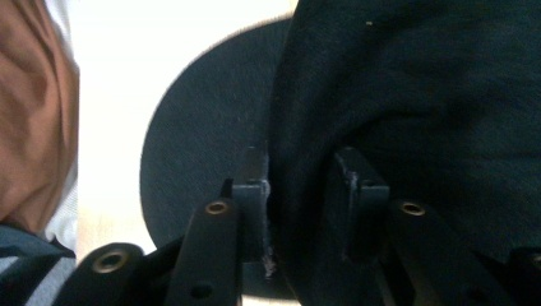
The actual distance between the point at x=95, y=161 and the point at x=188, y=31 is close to 0.19 m.
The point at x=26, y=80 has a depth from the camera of 0.32 m.
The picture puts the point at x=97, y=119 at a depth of 0.32 m.
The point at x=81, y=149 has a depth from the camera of 0.32 m.
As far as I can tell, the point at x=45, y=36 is 0.33 m from the camera.
